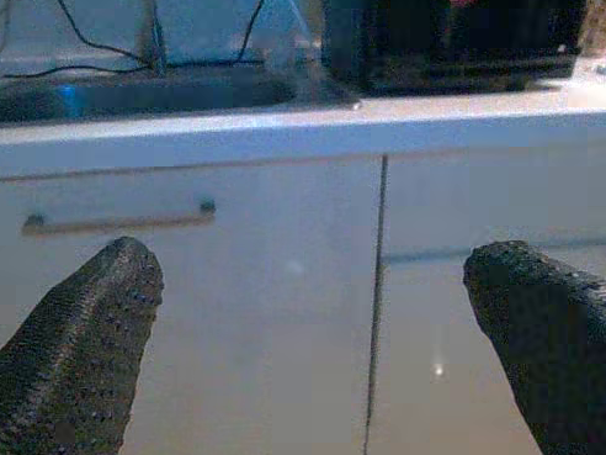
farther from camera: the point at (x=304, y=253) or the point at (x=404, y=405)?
point at (x=404, y=405)
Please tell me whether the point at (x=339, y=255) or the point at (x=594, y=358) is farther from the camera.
point at (x=339, y=255)
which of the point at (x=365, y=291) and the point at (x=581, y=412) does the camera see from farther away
point at (x=365, y=291)
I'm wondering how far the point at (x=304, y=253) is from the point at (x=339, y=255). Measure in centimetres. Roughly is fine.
4
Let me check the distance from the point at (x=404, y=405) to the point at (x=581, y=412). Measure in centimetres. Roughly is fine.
67
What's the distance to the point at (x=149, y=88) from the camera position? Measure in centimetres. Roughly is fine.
83
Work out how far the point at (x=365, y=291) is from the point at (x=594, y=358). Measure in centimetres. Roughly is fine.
54
